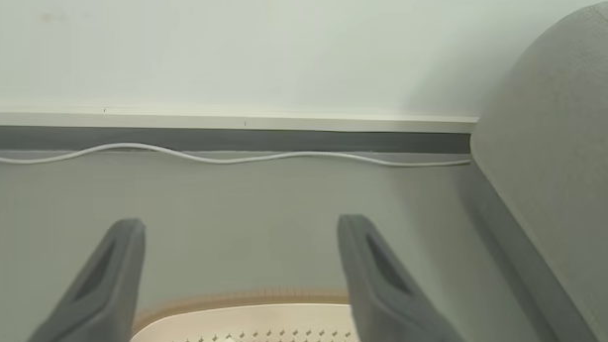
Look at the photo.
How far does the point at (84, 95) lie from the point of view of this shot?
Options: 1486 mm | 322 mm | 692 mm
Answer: 692 mm
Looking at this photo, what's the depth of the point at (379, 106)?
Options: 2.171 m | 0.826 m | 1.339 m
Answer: 0.826 m
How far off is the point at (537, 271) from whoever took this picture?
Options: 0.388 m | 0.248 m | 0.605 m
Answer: 0.605 m
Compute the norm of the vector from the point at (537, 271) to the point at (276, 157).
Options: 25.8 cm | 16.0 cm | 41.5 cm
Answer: 41.5 cm
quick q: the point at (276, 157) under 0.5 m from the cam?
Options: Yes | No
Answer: No
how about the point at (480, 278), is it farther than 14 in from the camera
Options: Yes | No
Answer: Yes
